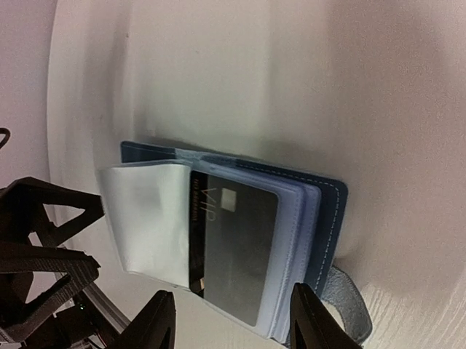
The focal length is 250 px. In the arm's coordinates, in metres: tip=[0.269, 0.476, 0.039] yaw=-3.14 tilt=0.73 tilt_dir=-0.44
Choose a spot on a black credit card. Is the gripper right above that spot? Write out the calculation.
Black credit card: at (231, 214)
Going straight down, the gripper lands at: (263, 272)
Gap right in the picture ≈ -0.018 m
Gap up in the picture ≈ 0.028 m
Picture right, in the arm's axes = (cos(yaw), sin(yaw)) = (cos(-3.14), sin(-3.14)) = (-1.000, -0.002)
Picture up, in the arm's axes = (-sin(yaw), cos(yaw)) = (0.002, -1.000)
Move = gap right · picture right + gap up · picture up = -0.018 · (-1.000, -0.002) + 0.028 · (0.002, -1.000) = (0.018, -0.028) m
Target = tip + move = (0.269, 0.476) + (0.018, -0.028) = (0.287, 0.448) m
Distance to move = √(0.018² + (-0.028)²) = 0.033 m
Lined up (within 0.02 m)? 0.033 ≥ 0.02, so no
